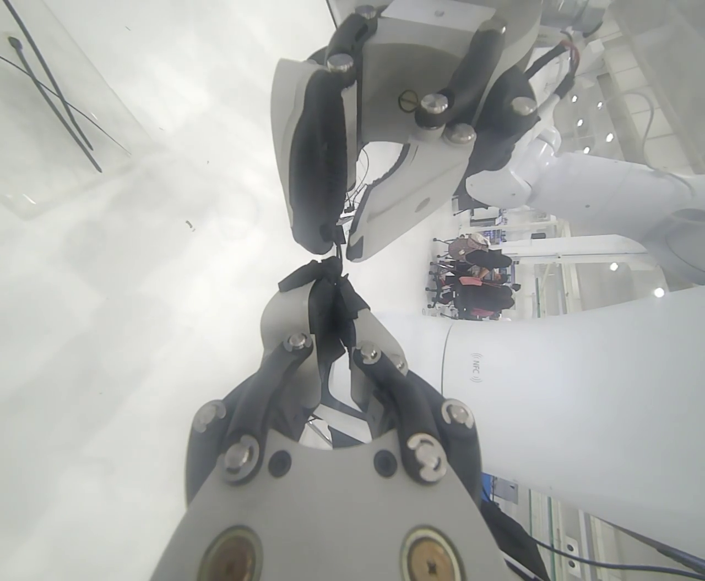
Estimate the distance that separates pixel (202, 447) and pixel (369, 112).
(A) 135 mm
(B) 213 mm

(A)

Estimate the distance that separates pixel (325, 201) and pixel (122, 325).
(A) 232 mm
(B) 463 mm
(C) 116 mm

(A)

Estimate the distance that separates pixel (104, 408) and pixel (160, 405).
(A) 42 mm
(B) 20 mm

(A)

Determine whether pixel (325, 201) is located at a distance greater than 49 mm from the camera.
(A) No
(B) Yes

(B)

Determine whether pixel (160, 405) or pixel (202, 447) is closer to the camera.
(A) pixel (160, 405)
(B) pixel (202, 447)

(B)

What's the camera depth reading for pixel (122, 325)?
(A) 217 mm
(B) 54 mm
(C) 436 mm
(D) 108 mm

(A)

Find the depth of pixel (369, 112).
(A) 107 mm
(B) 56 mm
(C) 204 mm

(A)

